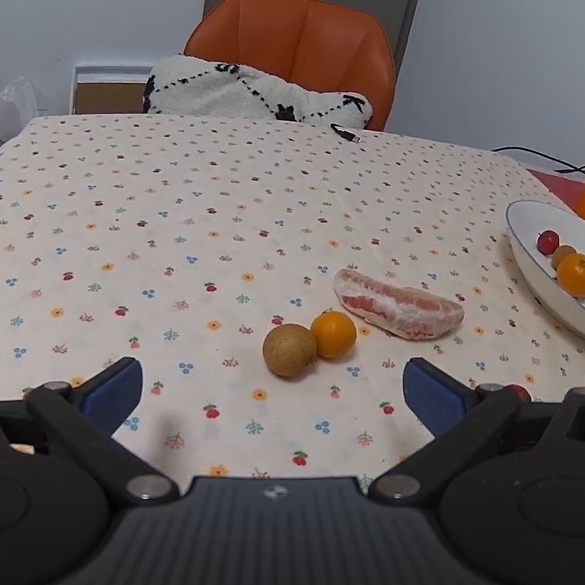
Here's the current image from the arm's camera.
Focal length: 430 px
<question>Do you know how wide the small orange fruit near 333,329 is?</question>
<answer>22 mm</answer>
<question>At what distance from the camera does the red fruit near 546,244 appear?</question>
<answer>354 mm</answer>
